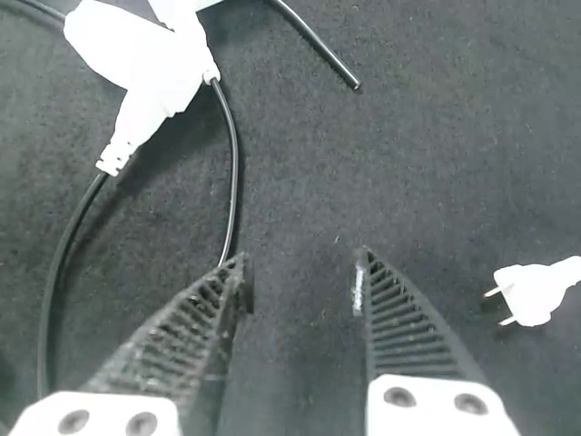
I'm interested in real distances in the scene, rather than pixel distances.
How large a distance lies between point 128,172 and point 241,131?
0.050m

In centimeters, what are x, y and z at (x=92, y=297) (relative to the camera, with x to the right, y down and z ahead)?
(-7.3, 3.2, 15.6)

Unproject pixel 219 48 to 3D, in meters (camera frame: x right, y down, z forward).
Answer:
(-0.030, -0.073, 0.185)

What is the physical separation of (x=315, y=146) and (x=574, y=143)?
11.7 centimetres

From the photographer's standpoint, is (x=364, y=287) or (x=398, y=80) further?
(x=398, y=80)

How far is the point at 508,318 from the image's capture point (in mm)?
164

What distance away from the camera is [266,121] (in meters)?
0.179

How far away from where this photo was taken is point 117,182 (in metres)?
0.167

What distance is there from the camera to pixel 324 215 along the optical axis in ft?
0.558

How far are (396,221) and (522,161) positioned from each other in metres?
0.064

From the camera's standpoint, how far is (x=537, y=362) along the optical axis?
0.527 feet

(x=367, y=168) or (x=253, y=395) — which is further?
(x=367, y=168)

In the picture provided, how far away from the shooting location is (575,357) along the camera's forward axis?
0.531 ft

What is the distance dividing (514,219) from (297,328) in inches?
4.03

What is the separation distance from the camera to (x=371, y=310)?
0.106 metres

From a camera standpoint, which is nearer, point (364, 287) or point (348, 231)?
point (364, 287)

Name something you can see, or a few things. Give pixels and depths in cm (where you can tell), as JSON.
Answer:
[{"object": "cable", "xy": [145, 64]}, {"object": "loose white plug", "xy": [533, 290], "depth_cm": 15.5}]

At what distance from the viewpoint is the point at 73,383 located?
14.8 centimetres
